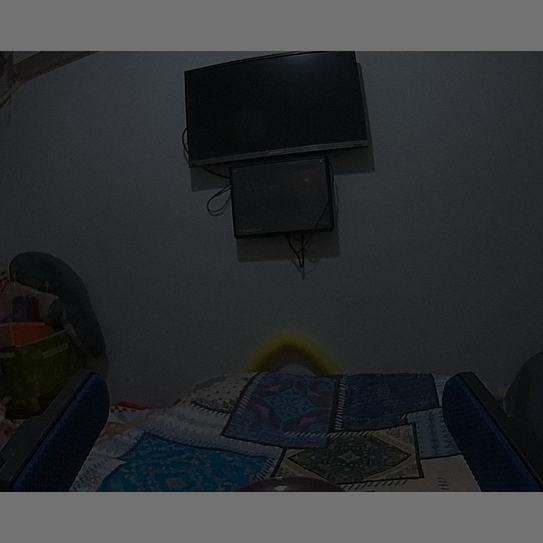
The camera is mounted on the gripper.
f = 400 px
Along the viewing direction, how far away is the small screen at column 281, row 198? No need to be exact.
The small screen at column 281, row 198 sits about 1.5m away.
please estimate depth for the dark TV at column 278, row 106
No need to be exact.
The camera is 1.5m from the dark TV at column 278, row 106.
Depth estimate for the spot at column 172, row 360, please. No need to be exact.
I'd estimate 1.7m.
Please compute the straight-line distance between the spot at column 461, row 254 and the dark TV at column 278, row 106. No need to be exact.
0.9m or so.
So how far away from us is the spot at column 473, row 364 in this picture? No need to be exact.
It's roughly 1.5m from the lens.
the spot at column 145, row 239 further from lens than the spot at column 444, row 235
Yes
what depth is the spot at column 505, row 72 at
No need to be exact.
1.4m from the camera.
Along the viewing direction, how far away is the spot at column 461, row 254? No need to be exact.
Close to 1.5m.
